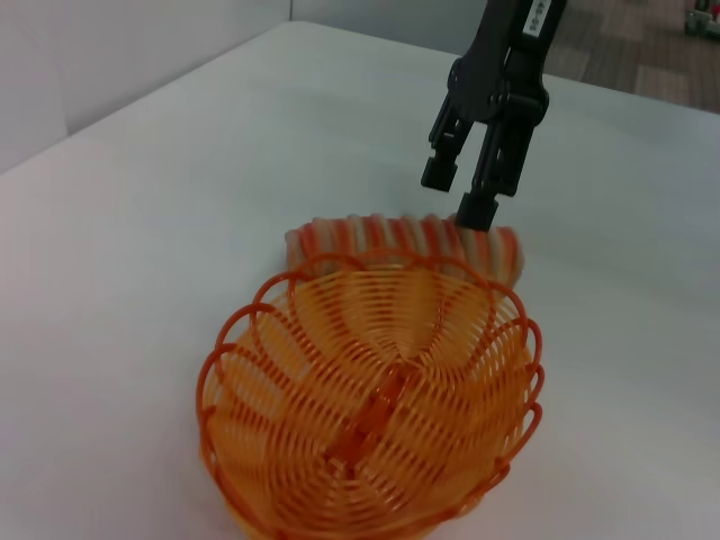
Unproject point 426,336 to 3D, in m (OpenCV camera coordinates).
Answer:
(0.038, 0.032, 0.348)

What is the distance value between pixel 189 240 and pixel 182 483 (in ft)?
0.579

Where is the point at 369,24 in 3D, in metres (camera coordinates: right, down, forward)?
(0.021, -0.300, 0.830)

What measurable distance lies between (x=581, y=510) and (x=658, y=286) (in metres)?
0.196

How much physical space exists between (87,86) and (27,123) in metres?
0.062

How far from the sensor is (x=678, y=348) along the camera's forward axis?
15.16 inches

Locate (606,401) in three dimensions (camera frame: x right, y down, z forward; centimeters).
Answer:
(12.7, 6.4, 34.5)

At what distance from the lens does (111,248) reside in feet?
1.322

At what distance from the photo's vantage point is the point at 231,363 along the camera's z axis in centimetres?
30.2

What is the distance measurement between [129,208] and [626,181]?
377 millimetres

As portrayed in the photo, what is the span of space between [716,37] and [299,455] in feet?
9.559

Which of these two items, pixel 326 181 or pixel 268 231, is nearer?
pixel 268 231

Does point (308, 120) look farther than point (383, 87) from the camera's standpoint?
No

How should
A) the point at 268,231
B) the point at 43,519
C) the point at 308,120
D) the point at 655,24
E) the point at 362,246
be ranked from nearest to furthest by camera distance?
the point at 43,519
the point at 362,246
the point at 268,231
the point at 308,120
the point at 655,24

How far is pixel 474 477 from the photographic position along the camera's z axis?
0.272 metres

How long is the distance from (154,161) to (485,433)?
12.51 inches

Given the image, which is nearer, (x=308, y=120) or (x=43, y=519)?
(x=43, y=519)

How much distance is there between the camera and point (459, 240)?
0.388m

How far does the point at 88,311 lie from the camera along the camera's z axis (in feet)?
1.171

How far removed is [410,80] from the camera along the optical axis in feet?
2.243

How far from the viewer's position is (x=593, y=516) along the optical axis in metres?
0.288

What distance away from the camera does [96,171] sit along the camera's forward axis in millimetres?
472

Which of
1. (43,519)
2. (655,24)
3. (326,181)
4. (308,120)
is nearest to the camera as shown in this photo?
(43,519)
